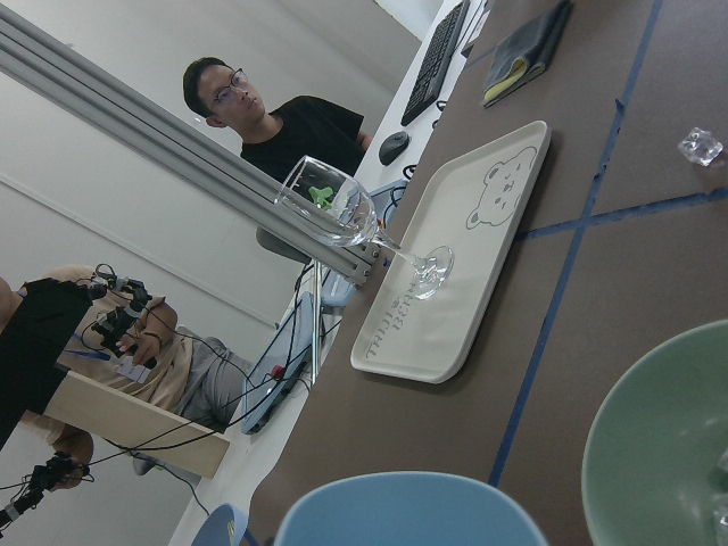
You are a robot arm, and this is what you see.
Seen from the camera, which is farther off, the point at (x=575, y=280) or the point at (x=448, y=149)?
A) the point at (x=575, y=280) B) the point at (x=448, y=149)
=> B) the point at (x=448, y=149)
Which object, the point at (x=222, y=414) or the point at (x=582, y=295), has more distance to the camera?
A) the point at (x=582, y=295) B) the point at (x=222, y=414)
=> B) the point at (x=222, y=414)
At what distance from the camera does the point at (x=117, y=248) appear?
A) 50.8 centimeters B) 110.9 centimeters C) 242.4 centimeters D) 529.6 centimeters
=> C) 242.4 centimeters
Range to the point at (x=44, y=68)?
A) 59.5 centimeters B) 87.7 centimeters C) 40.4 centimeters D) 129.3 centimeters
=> A) 59.5 centimeters
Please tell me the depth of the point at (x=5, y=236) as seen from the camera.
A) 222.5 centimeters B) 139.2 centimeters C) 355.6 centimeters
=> A) 222.5 centimeters
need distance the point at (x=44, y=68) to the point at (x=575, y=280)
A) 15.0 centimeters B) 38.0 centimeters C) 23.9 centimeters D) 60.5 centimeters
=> D) 60.5 centimeters
